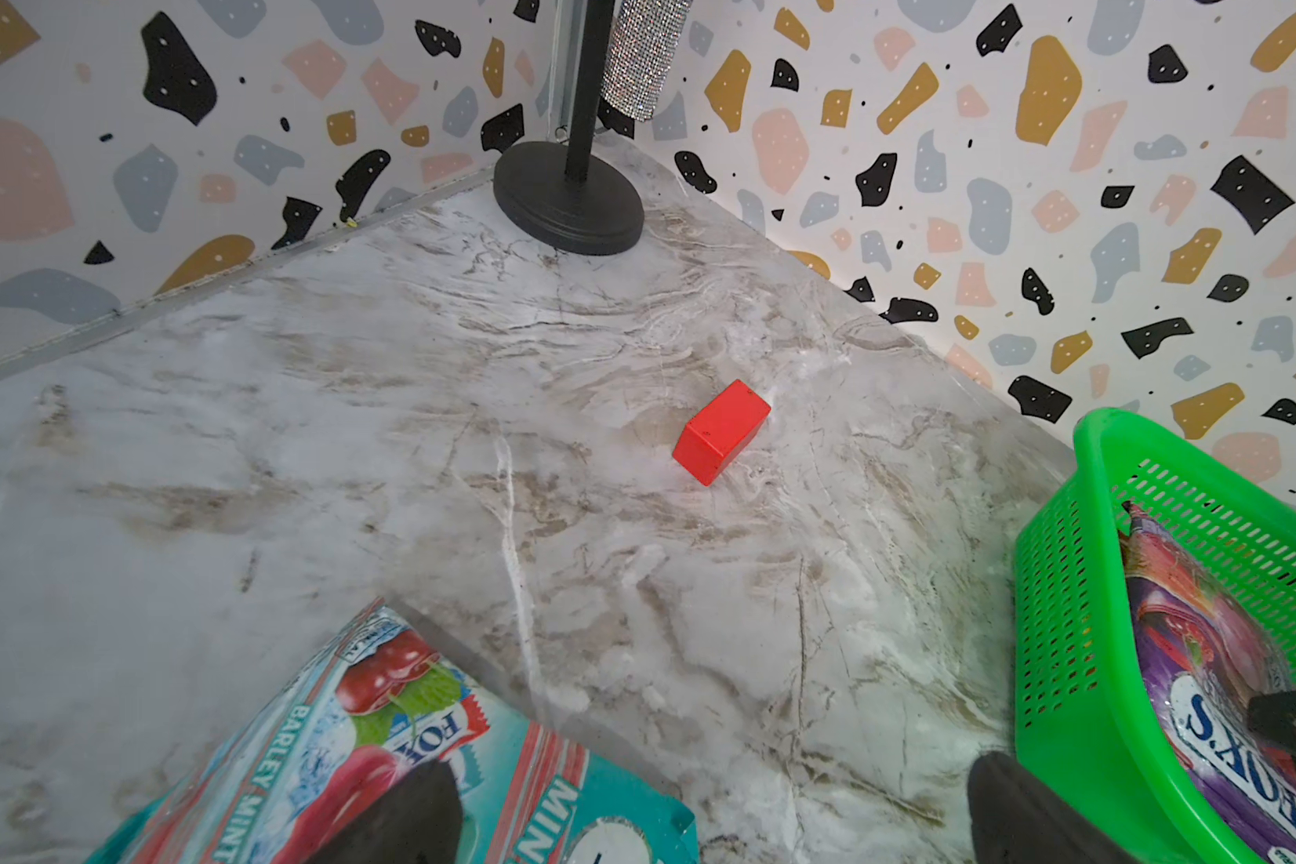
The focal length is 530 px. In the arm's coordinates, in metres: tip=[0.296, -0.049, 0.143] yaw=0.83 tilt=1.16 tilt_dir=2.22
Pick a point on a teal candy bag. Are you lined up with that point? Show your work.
Teal candy bag: pixel (540, 816)
Where the gripper would land if it went straight down: (588, 843)
Offset right in the image ≈ -0.017 m
Offset up in the image ≈ 0.008 m
Image right, in the arm's axes = (cos(yaw), sin(yaw)) = (cos(0.83), sin(0.83)) = (0.675, 0.738)
Image up, in the arm's axes = (-sin(yaw), cos(yaw)) = (-0.738, 0.675)
Move = offset right * image right + offset up * image up = -0.017 * (0.675, 0.738) + 0.008 * (-0.738, 0.675) = (-0.017, -0.007) m
Target = tip + move = (0.296, -0.049) + (-0.017, -0.007) = (0.279, -0.056) m
Distance to move = sqrt((-0.017)^2 + (-0.007)^2) = 0.018 m
Lined up (within 0.02 m)? 0.018 < 0.02, so yes
